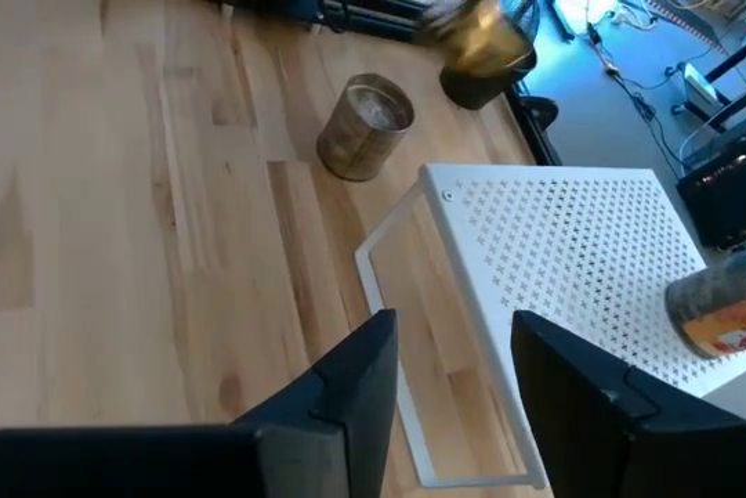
Let me know the length of the silver can at pixel 373,115. (in inches)
Answer:
I'd put the silver can at pixel 373,115 at 4.4 in.
If I'm looking through this camera, how far away is the silver can at pixel 373,115 (inches)?
Answer:
About 17.8 in from the camera.
Can I get the width of the silver can at pixel 373,115 (inches)?
Answer:
Approximately 2.8 in.
